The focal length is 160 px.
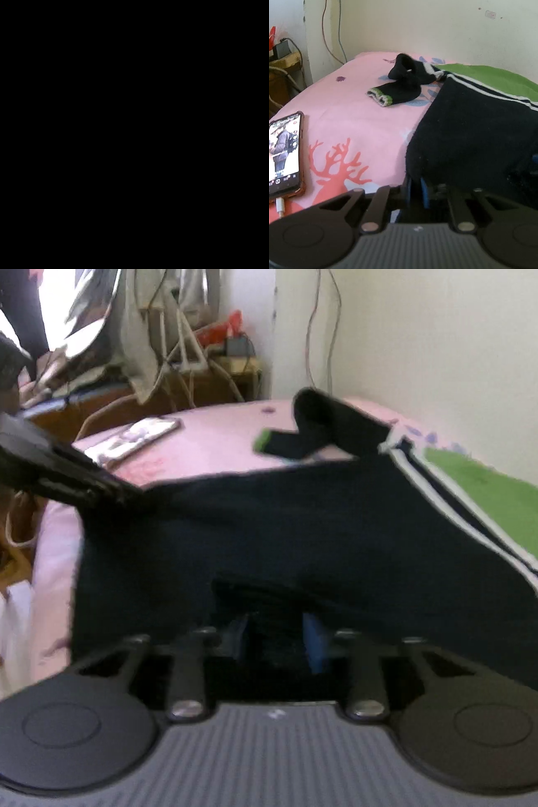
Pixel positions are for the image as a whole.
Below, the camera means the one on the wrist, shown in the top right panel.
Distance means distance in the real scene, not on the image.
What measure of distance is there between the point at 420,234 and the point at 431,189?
0.166ft

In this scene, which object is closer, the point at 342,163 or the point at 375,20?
the point at 342,163

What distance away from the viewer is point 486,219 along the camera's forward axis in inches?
2.37

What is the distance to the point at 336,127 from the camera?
238 millimetres

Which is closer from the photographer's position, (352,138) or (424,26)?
(352,138)

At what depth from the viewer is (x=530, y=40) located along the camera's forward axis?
35.9 cm

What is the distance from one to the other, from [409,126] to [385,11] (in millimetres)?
475

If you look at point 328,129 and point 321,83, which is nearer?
point 328,129

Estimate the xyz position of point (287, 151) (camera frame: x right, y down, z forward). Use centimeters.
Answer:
(-16.3, 2.1, 18.9)

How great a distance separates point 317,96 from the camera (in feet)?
1.02

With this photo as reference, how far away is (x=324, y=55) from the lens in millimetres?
552

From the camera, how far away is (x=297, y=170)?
0.17 meters

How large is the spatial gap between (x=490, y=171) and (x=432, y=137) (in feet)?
0.26

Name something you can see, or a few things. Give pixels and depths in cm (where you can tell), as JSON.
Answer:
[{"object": "cream wall", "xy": [458, 29], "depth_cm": 43.6}, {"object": "wooden side table", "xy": [269, 82]}, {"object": "pink bed", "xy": [353, 112], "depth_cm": 26.6}, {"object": "phone", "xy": [281, 156], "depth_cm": 18.3}, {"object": "small dark navy garment", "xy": [479, 130]}]

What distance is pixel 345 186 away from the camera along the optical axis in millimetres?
166

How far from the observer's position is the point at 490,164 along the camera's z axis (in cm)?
17.4

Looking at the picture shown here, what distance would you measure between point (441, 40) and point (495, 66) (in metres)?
0.20

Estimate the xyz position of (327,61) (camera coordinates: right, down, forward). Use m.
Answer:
(-0.316, -0.302, 0.580)
